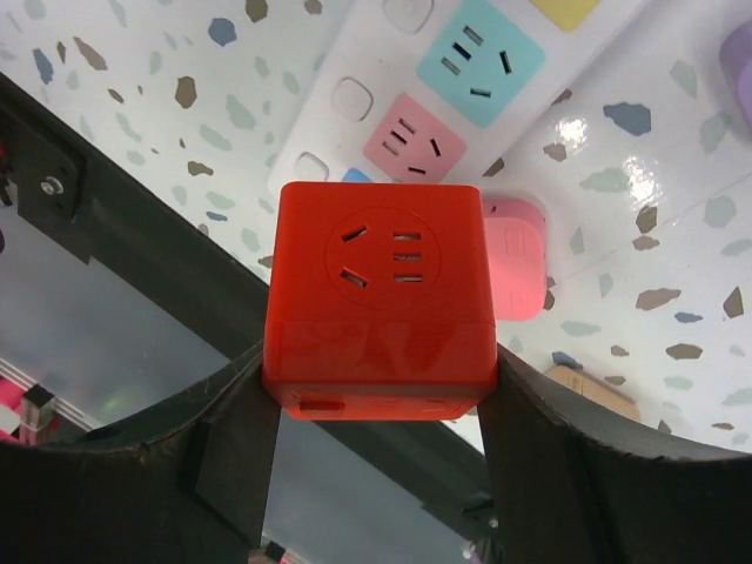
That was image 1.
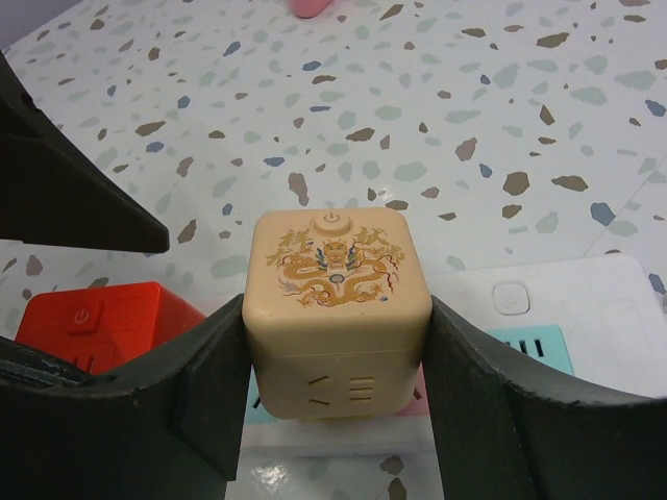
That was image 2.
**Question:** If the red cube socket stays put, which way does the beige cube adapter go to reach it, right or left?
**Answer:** left

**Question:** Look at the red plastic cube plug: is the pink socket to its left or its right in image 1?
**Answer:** right

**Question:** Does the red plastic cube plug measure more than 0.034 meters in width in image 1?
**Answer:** yes

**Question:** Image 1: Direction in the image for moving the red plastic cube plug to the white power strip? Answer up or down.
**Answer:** up

